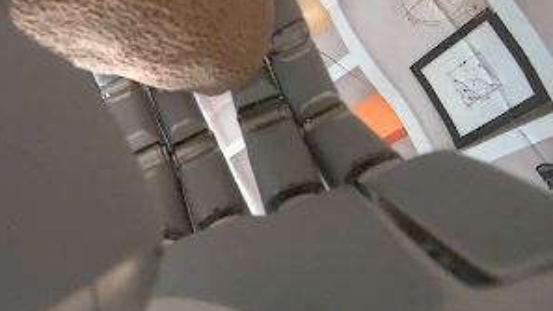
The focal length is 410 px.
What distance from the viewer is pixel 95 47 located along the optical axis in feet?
0.327

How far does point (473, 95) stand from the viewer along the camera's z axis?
21.02 inches

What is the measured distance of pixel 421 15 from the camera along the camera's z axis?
20.54 inches

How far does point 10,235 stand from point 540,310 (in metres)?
0.061

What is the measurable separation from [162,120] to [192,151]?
1.5 cm

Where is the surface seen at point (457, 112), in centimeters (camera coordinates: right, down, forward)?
(19.5, -4.9, 54.7)

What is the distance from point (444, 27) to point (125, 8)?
1.595ft

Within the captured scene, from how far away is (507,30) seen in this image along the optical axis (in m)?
0.497

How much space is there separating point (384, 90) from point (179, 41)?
0.493 m

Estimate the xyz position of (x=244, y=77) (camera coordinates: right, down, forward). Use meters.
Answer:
(-0.010, -0.022, 0.124)

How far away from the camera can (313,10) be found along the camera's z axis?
1.902 feet

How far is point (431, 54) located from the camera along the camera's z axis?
537 mm

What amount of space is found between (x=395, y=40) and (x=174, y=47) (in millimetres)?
476

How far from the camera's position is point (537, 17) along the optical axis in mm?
480

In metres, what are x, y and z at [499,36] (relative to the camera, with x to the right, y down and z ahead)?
(0.221, -0.117, 0.501)

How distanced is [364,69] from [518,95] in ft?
0.503

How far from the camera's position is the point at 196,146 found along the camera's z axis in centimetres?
13.4

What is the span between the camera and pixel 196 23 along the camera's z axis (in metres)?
0.108
